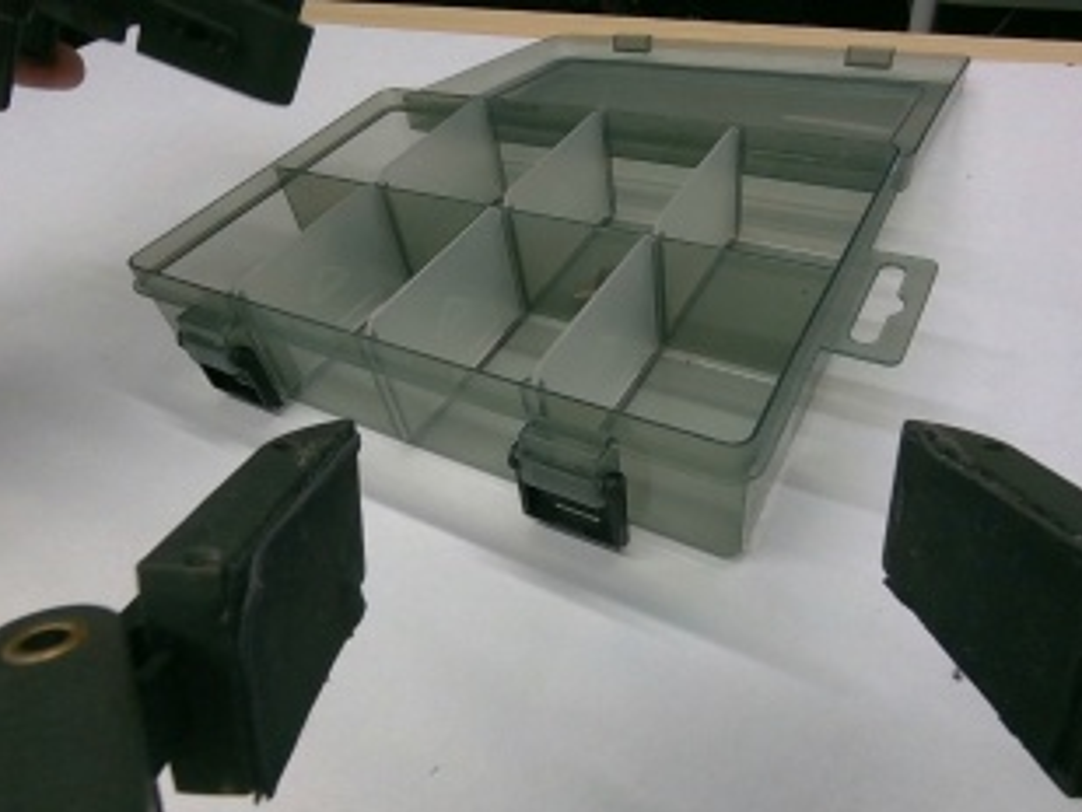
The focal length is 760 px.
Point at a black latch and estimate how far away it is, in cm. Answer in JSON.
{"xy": [569, 463], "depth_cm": 16.6}
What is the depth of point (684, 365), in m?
0.22
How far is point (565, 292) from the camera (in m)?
0.24
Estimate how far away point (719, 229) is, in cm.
24.7
